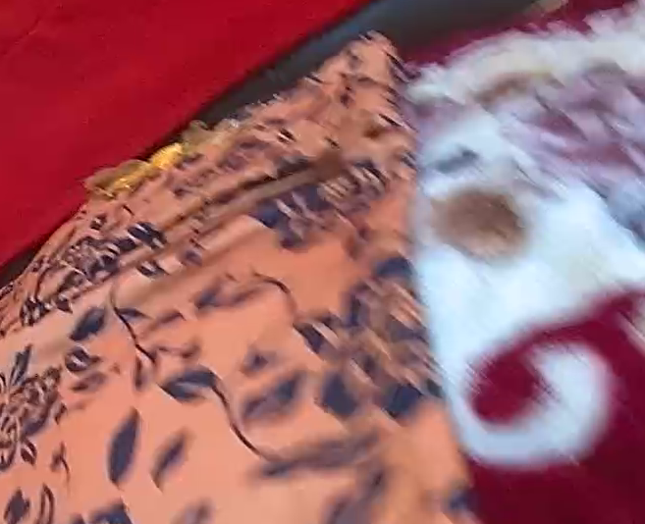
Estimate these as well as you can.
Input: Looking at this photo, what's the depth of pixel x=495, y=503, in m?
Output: roughly 0.151 meters
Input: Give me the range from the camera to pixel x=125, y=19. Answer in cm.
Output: roughly 58.0 centimeters
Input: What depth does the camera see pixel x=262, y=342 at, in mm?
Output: roughly 233 millimeters
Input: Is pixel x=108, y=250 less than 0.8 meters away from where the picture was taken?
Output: yes
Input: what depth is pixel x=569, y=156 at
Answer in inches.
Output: roughly 9.5 inches
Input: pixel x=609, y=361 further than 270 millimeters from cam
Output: no
